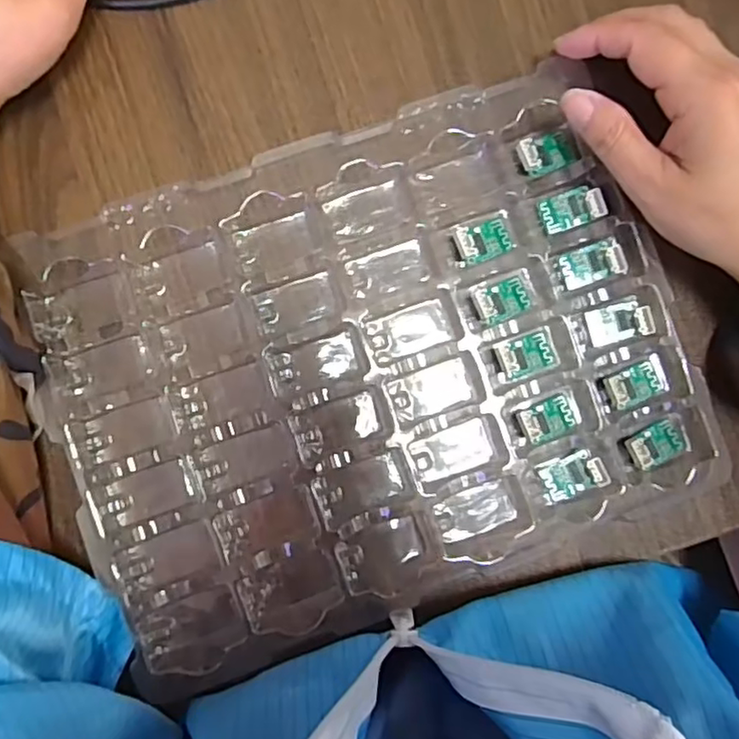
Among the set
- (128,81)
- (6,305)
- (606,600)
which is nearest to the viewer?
(6,305)

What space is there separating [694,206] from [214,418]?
0.225 m

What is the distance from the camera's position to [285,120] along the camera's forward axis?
29.7cm

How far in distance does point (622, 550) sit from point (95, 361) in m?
0.263

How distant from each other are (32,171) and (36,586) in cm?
18.3

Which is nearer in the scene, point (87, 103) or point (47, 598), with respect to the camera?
point (47, 598)

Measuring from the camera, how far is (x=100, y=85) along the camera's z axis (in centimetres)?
29.2

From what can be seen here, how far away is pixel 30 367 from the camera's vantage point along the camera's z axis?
25.9cm

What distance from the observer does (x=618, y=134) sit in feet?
0.871

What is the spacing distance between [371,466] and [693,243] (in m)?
0.171

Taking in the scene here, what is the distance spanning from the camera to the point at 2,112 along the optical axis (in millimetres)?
285

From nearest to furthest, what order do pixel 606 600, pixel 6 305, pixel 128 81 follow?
pixel 6 305 → pixel 606 600 → pixel 128 81

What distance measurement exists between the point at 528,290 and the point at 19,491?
242 millimetres

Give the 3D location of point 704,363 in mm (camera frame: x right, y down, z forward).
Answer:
(165, -3, 309)

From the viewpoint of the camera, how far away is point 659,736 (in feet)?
0.564

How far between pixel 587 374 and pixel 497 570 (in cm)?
10.1

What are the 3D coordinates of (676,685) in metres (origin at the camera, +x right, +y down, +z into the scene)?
(0.103, 0.107, 0.213)

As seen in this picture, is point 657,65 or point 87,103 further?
point 87,103

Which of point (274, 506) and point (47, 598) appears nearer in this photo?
point (47, 598)

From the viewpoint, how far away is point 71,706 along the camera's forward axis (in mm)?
222

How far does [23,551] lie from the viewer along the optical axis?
24.5 centimetres

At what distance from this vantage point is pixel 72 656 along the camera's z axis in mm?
270

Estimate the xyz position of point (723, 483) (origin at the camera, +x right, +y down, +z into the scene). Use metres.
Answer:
(0.171, 0.055, 0.304)
